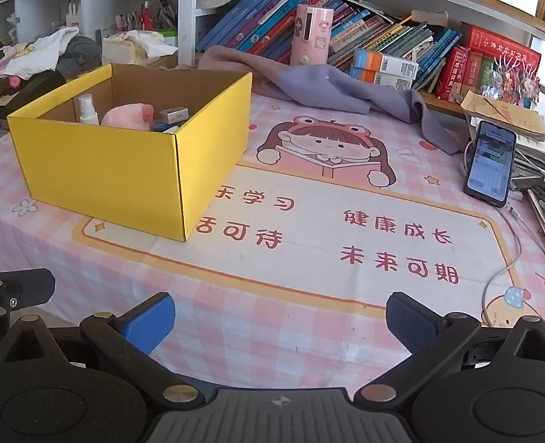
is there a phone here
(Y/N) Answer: Y
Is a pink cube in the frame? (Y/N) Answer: N
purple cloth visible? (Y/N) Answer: Y
